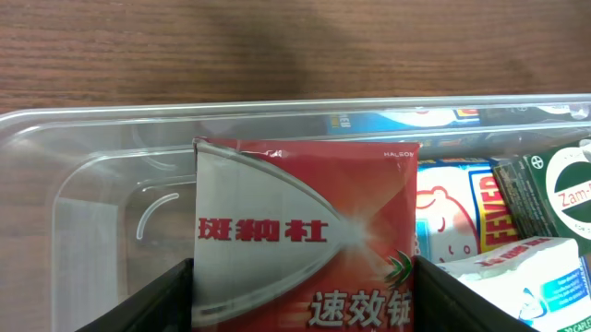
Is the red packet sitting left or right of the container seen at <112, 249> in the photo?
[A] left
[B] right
B

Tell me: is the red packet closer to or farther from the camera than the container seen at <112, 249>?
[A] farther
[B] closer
B

